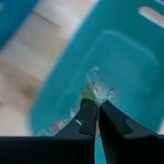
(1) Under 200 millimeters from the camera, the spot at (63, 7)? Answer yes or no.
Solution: no
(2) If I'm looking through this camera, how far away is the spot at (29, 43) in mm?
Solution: In this image, the depth of the spot at (29, 43) is roughly 230 millimeters.
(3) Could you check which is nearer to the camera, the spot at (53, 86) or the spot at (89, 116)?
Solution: Of the spot at (53, 86) and the spot at (89, 116), the shallower in depth is the spot at (89, 116).
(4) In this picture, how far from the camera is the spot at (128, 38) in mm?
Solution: The z-distance from the camera to the spot at (128, 38) is 235 millimeters.
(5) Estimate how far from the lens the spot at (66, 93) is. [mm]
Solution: From where the picture was taken, the spot at (66, 93) is about 217 millimeters away.
